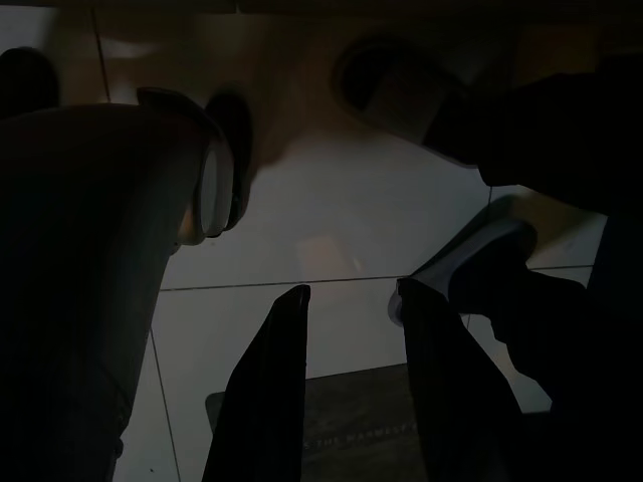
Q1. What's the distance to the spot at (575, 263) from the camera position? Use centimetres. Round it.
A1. 79 centimetres

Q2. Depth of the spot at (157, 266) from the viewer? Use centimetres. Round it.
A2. 14 centimetres

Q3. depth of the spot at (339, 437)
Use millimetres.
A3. 827 millimetres

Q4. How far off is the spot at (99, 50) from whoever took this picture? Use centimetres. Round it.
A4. 52 centimetres

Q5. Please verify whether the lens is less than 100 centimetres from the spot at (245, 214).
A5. Yes

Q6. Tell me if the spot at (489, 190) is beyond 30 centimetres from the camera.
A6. Yes

